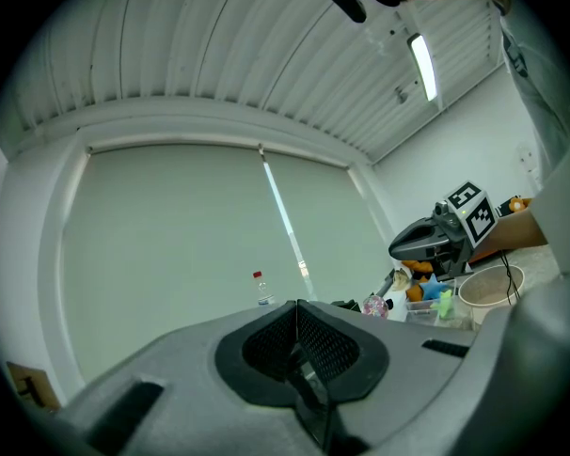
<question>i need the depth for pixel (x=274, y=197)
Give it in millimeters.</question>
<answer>1302</answer>
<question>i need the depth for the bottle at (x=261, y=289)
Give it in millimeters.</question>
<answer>504</answer>
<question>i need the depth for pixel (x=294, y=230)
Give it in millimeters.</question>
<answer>1260</answer>
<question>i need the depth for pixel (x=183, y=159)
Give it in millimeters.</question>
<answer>1002</answer>
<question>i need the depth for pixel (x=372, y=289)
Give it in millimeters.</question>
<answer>1463</answer>
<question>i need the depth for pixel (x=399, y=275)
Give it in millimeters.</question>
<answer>1612</answer>
